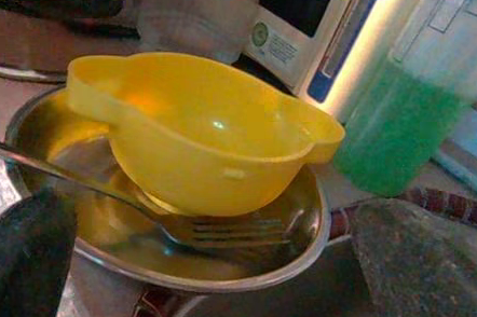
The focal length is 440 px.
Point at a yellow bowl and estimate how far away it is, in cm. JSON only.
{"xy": [254, 139], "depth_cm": 25.8}
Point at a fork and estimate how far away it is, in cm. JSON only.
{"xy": [193, 231], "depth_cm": 21.7}
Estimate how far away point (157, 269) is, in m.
0.197
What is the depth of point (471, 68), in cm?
24.7
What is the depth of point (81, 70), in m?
0.210
